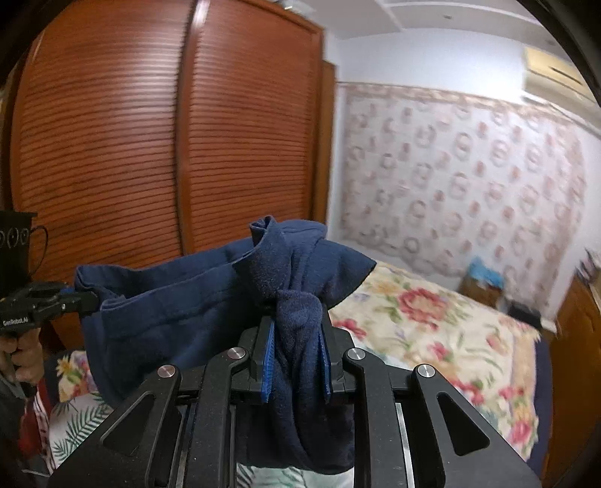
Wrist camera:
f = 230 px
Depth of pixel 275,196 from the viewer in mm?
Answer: 1097 mm
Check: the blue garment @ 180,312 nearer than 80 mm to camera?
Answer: No
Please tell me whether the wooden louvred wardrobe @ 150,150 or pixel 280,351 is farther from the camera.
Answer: The wooden louvred wardrobe @ 150,150
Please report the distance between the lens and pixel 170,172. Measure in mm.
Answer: 720 mm
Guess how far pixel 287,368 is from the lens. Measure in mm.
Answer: 85 mm
